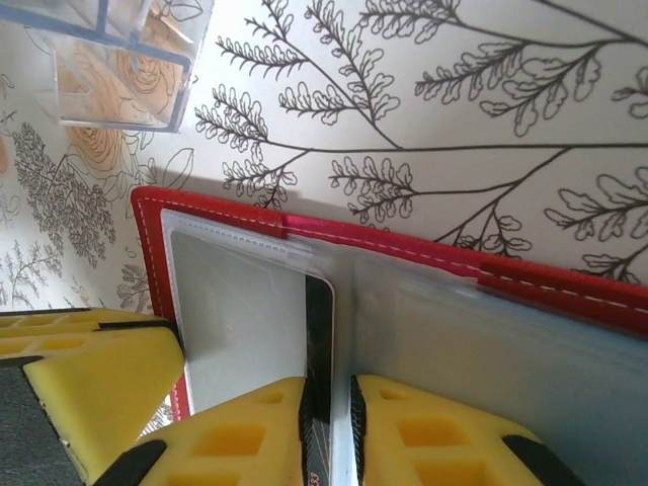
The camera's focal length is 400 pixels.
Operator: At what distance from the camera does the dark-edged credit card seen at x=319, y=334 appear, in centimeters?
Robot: 8.9cm
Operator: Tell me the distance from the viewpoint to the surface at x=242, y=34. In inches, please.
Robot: 3.4in
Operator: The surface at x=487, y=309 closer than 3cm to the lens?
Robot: nope
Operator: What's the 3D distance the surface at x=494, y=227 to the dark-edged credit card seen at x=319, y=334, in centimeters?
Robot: 4.4cm
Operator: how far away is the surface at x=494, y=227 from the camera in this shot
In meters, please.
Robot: 0.067m
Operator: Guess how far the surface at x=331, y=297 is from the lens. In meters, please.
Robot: 0.084m
